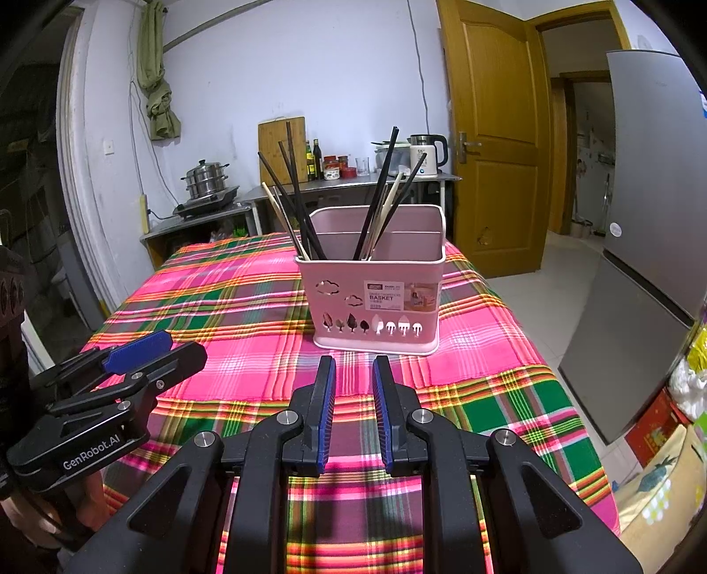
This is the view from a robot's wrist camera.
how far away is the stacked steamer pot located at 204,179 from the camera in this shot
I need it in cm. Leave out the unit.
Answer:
126.7
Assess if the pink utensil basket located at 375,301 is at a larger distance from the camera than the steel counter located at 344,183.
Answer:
No.
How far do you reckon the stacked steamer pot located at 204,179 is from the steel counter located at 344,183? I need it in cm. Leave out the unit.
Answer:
79.2
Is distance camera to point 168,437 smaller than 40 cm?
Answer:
Yes.
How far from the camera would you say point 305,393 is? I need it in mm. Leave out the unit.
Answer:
95
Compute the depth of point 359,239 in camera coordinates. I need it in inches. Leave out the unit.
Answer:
10.4
